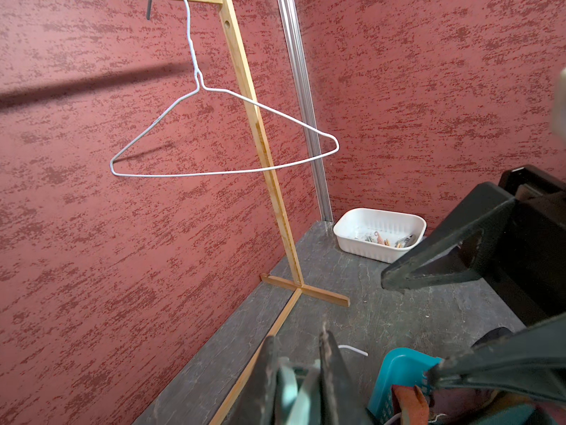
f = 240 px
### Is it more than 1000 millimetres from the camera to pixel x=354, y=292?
No.

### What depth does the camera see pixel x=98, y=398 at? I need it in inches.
17.6 inches.

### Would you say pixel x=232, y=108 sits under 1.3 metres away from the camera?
Yes.

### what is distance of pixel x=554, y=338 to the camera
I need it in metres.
0.082 metres.

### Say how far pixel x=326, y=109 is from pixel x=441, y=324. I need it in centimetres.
62.6 centimetres.

